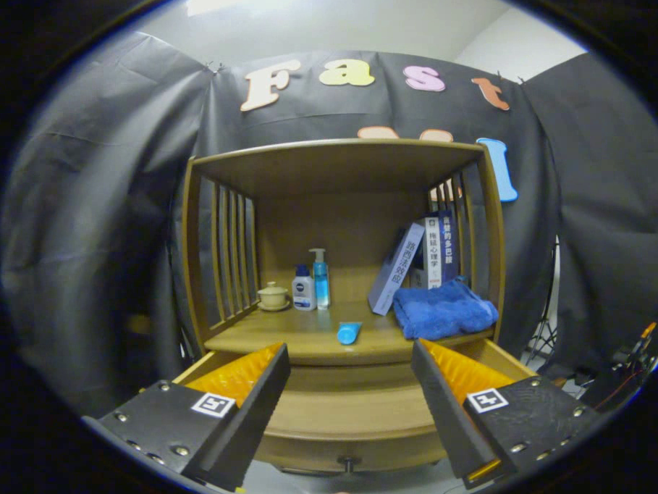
Between the blue tube near [349, 332] and the small bottle near [303, 288], the nearer to the camera turns out to be the blue tube.
Between the folded towel near [445, 309] and the lidded cup near [272, 296], the one that lies farther from the camera is the lidded cup.
The z-distance from the camera to the countertop near [318, 340] is 40.2 centimeters.
The actual distance between the spot at pixel [349, 287] and the small bottle near [303, 288] is close to 15.3 centimeters.
The estimated depth of the spot at pixel [530, 172] from the camera is 65.9 centimeters.
From where the picture was taken, the spot at pixel [281, 224] is about 70.8 centimeters away.
Of the spot at pixel [246, 392] and the spot at pixel [446, 242], the one nearer the lens is the spot at pixel [246, 392].
Measured from the camera, the spot at pixel [294, 324] is 49.9 centimeters away.
